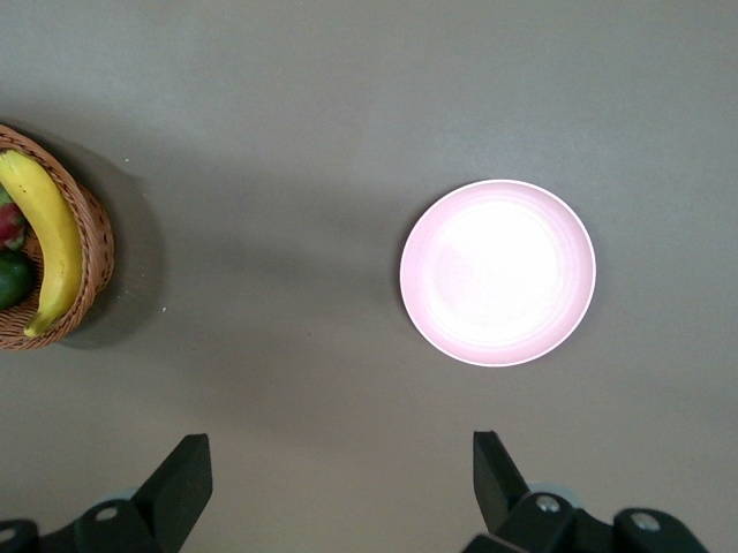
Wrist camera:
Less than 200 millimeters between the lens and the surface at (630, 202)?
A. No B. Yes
A. No
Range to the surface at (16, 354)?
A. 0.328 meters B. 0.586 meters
B. 0.586 meters
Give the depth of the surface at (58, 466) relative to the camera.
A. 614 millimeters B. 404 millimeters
A. 614 millimeters
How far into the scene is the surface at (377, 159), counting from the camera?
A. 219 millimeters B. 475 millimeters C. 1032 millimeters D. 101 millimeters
B. 475 millimeters
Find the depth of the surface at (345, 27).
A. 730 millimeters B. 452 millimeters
B. 452 millimeters
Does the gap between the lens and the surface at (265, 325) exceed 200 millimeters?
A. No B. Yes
B. Yes
